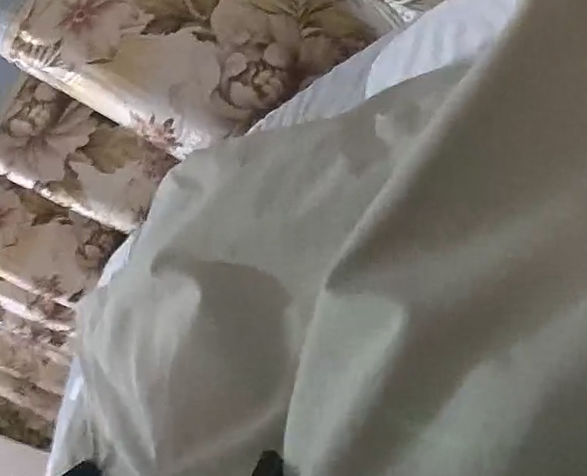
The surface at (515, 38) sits 10.0cm from the camera.
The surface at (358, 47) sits 46.2cm from the camera.
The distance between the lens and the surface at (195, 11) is 40.5cm.
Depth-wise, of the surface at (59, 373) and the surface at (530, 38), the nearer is the surface at (530, 38).
